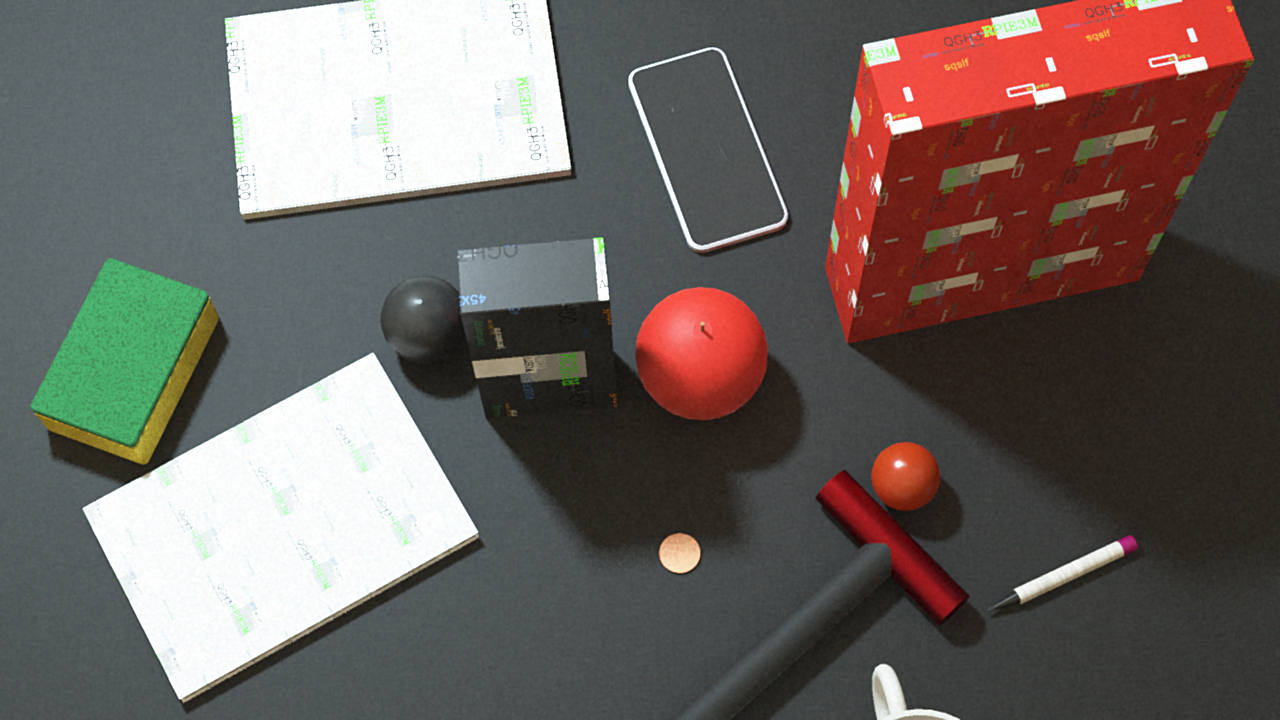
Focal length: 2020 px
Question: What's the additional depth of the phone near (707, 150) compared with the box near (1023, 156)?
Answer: 0.25 metres

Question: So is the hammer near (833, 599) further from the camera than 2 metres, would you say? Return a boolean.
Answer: False

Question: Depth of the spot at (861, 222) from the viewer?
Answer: 1.19 metres

